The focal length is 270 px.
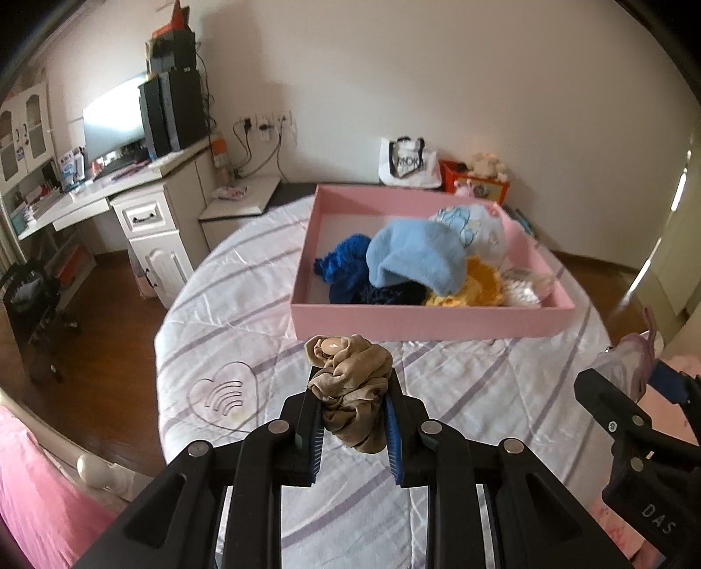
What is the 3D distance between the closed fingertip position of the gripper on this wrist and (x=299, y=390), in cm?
10.9

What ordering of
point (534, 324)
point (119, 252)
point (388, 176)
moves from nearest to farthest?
point (534, 324) → point (388, 176) → point (119, 252)

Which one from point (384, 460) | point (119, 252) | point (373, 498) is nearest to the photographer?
point (373, 498)

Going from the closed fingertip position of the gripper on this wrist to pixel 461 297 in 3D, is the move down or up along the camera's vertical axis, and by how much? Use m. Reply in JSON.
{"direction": "up", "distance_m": 0.041}

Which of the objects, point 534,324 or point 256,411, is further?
point 534,324

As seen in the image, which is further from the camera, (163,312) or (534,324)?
(163,312)

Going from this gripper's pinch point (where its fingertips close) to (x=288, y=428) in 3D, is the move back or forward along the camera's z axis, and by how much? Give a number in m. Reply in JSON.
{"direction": "back", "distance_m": 0.054}

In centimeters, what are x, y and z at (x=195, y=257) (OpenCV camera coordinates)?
(-67.8, -21.0, 104.3)

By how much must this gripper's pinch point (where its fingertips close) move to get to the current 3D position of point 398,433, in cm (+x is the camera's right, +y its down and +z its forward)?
(1.5, 0.4, -5.4)

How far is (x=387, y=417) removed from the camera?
9.4 cm

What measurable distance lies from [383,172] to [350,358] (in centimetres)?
128.9

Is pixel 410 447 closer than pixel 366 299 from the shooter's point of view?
Yes

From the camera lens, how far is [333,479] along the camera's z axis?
172 millimetres

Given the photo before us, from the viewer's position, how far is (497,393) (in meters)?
0.22

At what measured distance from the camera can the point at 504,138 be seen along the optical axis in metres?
1.11

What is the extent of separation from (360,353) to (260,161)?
4.628ft

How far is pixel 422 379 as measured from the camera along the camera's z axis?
0.23m

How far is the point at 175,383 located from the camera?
220 mm

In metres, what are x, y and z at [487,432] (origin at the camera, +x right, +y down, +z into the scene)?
(0.117, 0.109, 0.194)

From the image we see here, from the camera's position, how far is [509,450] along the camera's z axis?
6.1 centimetres

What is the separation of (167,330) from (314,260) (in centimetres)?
20.1

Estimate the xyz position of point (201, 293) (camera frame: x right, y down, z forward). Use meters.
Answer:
(-0.185, -0.015, 0.303)

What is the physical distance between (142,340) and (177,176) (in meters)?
0.85

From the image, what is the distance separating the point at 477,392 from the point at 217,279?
32.1cm

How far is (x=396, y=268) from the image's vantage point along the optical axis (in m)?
0.23

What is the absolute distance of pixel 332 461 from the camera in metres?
0.18

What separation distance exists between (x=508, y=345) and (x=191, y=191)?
1199 mm
